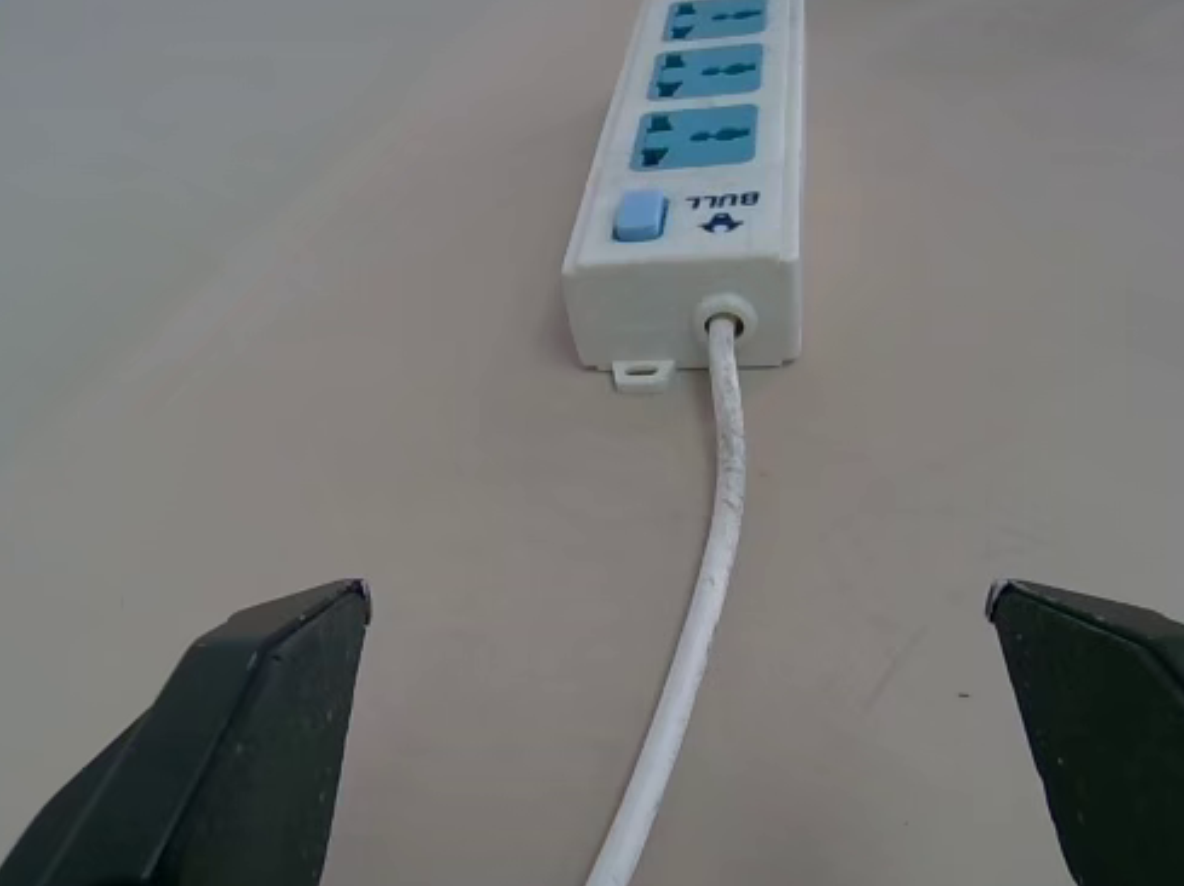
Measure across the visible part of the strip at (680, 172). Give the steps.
Real span ≈ 5.3 cm
Endpoints: (590, 171), (801, 174)
Apparent span = √((801 - 590)² + (174 - 171)²) = 211 px
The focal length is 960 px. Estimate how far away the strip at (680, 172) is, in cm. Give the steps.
Depth = focal length · real span / apparent span = 960 · 5.3 / 211 = 24.1 cm
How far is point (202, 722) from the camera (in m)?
0.067
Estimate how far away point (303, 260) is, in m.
0.305
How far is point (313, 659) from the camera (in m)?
0.084
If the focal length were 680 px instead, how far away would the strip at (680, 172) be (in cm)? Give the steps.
Depth = focal length · real span / apparent span = 680 · 5.3 / 211 = 17.1 cm
